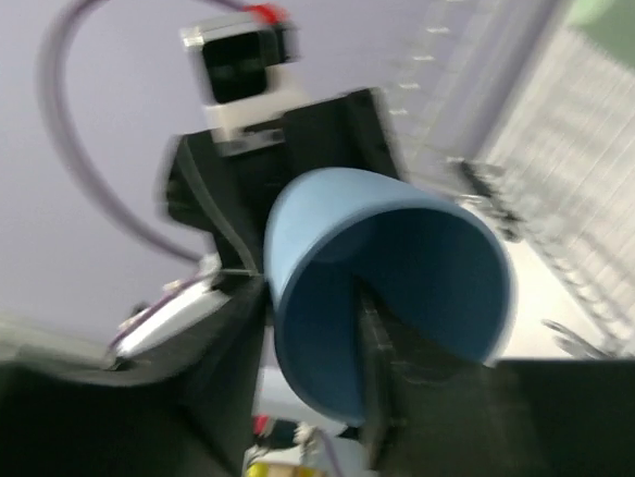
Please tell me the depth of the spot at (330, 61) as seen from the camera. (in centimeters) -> 67.4
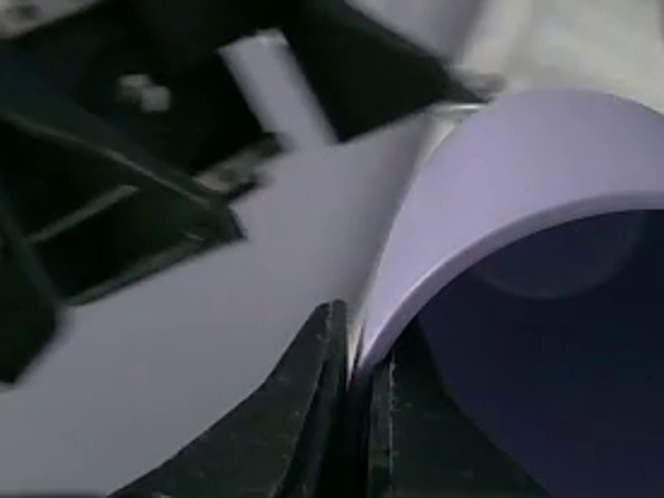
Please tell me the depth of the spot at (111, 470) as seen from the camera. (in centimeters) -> 92.1
